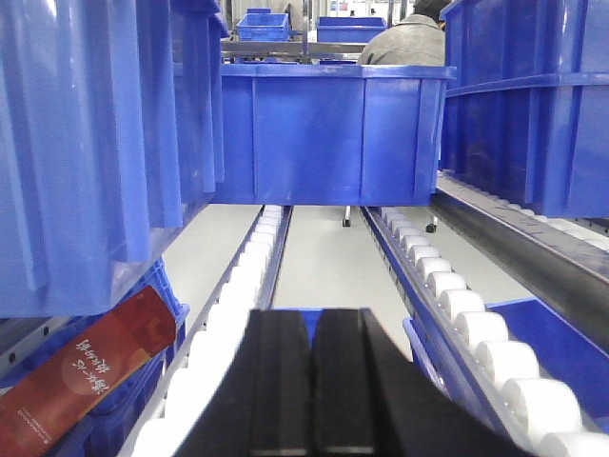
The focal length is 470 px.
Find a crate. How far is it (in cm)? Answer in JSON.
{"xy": [318, 133], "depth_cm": 58.8}
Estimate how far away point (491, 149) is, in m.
0.627
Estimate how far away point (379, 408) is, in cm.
7.8
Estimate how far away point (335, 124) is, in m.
0.583
